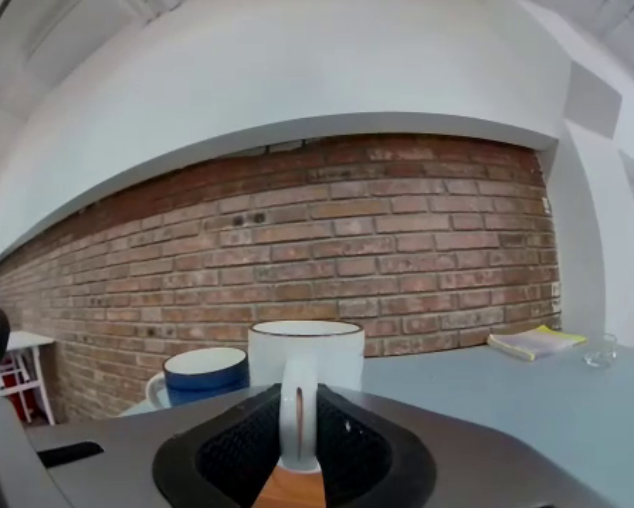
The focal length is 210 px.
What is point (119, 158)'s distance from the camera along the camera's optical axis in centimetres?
58.6

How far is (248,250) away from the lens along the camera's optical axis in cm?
62.8

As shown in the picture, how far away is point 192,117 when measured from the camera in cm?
57.2

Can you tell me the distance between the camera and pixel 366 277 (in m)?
0.592

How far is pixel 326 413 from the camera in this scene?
0.269ft

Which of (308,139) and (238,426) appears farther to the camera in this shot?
(308,139)

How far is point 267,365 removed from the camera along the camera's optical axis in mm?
108

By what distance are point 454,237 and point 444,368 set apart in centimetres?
36.8

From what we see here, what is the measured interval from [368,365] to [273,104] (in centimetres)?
75.7

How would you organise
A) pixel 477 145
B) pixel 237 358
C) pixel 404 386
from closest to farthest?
pixel 237 358 < pixel 404 386 < pixel 477 145

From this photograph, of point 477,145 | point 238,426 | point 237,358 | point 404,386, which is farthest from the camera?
point 477,145

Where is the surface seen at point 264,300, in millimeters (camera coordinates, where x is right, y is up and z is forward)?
(-152, -133, 601)

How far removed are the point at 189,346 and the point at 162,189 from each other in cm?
59.1

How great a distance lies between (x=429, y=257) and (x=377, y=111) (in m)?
0.419

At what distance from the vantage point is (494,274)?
0.564 meters

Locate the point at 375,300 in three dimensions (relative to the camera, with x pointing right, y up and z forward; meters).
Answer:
(0.163, -0.125, 0.580)

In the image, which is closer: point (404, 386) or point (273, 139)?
point (404, 386)

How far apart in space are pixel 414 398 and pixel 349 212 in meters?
0.491

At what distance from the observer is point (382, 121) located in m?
0.558

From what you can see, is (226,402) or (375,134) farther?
(375,134)

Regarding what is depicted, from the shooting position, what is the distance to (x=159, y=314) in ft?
2.033

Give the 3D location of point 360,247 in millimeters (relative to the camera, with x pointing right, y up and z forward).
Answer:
(124, 19, 605)

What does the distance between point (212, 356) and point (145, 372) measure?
771 millimetres
